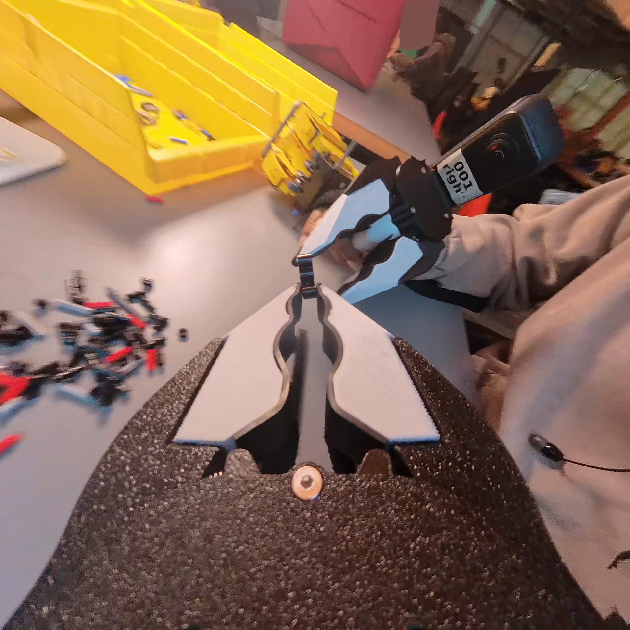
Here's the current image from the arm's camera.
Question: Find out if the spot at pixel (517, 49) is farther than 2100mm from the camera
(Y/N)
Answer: Y

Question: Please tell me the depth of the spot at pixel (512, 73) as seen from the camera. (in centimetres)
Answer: 421.5cm

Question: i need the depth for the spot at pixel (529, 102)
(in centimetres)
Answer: 15.7cm

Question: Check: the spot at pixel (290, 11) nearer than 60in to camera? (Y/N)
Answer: Y

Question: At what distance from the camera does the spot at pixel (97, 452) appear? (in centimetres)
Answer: 15.5cm

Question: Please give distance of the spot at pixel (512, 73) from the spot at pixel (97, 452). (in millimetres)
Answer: 6520mm

